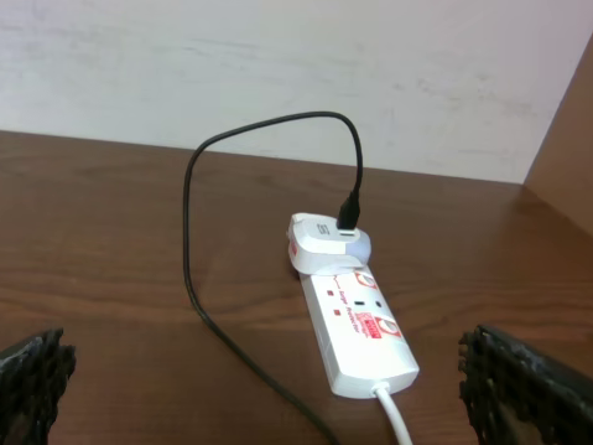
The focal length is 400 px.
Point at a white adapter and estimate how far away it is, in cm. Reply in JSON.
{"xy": [327, 251], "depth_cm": 35.4}
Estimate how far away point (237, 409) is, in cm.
25.6
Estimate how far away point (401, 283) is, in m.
0.40
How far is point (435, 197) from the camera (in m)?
0.59
